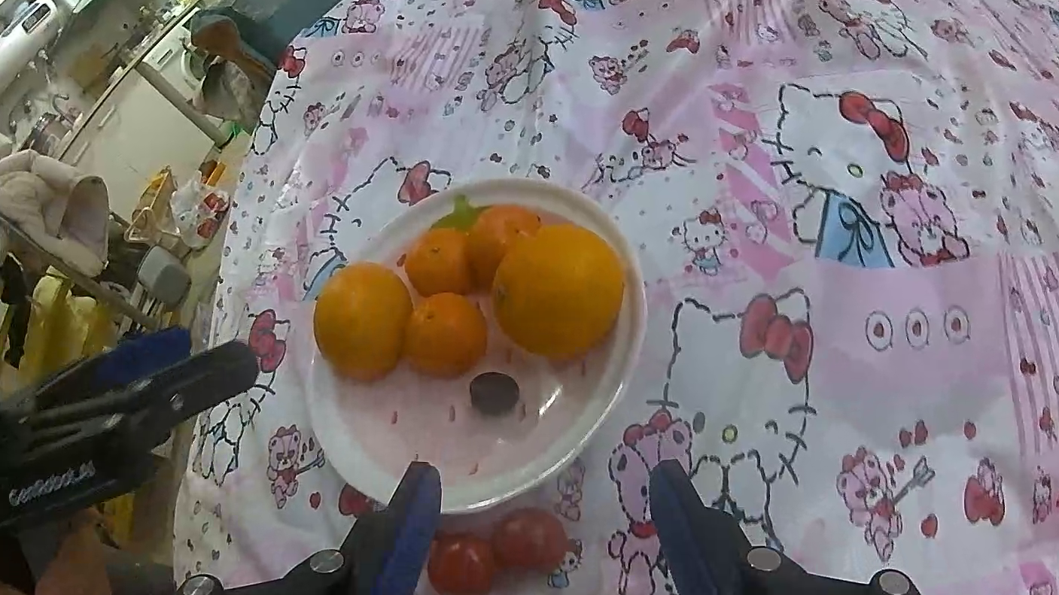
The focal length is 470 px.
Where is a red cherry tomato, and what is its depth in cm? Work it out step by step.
Location: (531, 537)
Opposite edges: (493, 534), (568, 544)
Size in the image = √((568 − 493)² + (544 − 534)²) = 76 px
Actual size ≈ 3.2 cm
Depth = focal length × actual size / size in the image = 470 × 3.2 / 76 = 19.8 cm
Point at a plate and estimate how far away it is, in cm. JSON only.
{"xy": [372, 429], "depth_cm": 24.6}
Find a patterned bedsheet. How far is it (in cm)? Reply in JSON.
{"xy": [878, 164], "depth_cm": 18.7}
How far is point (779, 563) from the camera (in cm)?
7.3
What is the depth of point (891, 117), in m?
0.189
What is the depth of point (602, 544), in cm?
19.1
